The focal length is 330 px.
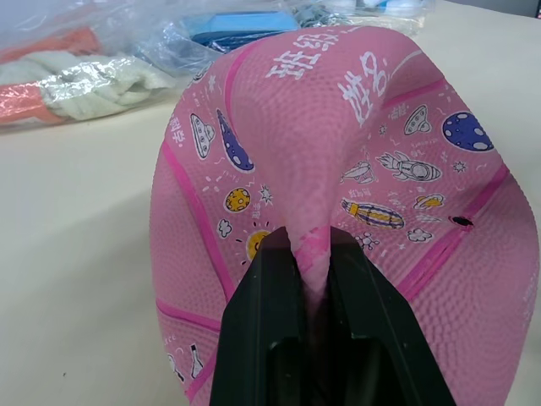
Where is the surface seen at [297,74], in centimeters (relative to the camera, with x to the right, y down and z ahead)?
(0.7, -3.4, 8.9)

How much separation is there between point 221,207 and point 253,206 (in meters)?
0.01

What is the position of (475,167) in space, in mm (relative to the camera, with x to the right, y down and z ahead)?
(84, -14, 137)

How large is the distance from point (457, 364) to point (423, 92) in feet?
0.37

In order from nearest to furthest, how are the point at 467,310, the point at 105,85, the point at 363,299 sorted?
1. the point at 363,299
2. the point at 467,310
3. the point at 105,85

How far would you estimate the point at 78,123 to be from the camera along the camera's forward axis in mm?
366

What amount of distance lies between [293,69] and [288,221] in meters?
0.04

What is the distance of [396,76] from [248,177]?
0.226 feet

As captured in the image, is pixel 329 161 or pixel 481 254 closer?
pixel 329 161

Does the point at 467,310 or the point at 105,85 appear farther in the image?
the point at 105,85

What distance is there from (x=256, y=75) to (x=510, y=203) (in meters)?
0.11

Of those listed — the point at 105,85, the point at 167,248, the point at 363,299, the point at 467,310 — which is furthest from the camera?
the point at 105,85

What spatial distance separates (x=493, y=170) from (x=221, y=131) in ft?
0.37

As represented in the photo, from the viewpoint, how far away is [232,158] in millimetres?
132

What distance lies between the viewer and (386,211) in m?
0.13

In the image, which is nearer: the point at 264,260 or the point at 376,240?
the point at 264,260

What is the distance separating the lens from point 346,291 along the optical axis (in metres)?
0.06

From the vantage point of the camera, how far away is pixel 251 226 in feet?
0.39

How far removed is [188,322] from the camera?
0.11 metres

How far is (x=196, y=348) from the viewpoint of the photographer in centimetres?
10.7

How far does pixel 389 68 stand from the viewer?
0.375 feet

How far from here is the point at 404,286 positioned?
94 millimetres

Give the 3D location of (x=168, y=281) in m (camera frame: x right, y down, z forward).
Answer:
(-0.039, 0.030, 0.124)
